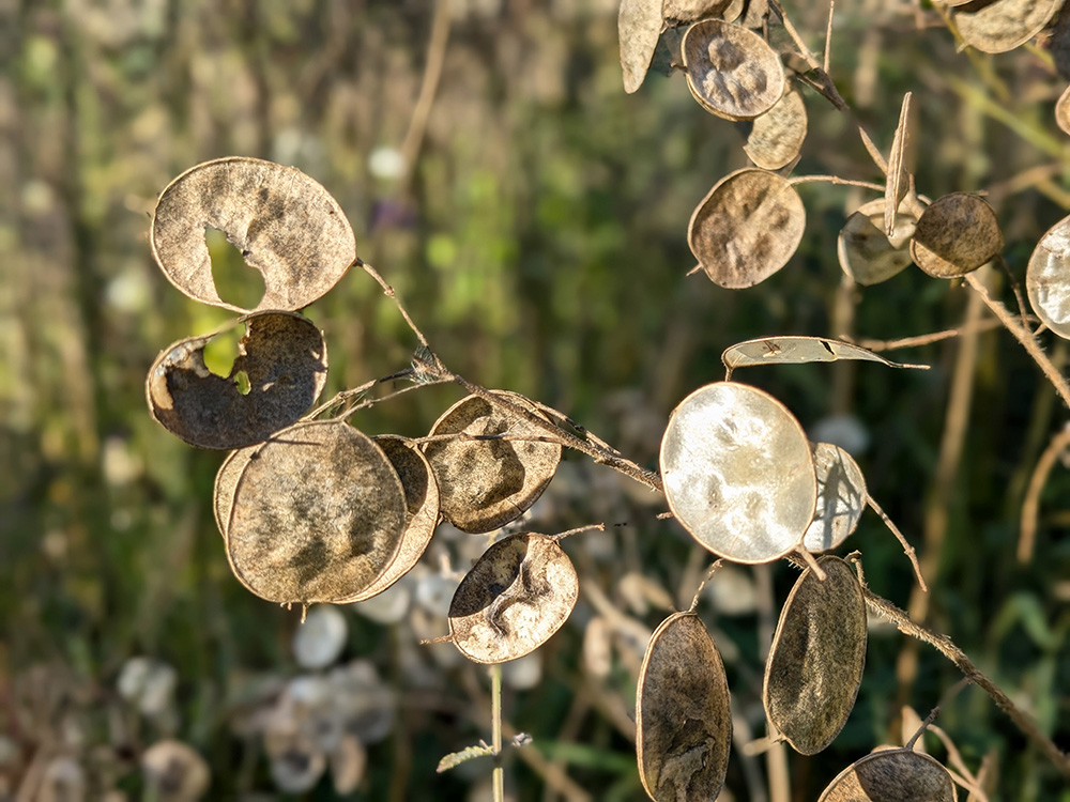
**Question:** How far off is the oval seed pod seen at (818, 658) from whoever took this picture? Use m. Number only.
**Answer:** 0.315

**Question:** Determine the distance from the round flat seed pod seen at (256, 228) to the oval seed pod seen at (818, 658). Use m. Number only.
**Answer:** 0.143

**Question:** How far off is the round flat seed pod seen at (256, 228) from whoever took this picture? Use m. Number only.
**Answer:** 0.321

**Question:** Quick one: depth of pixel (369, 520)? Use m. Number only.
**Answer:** 0.308

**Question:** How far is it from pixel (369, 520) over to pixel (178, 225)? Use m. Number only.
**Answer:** 0.072

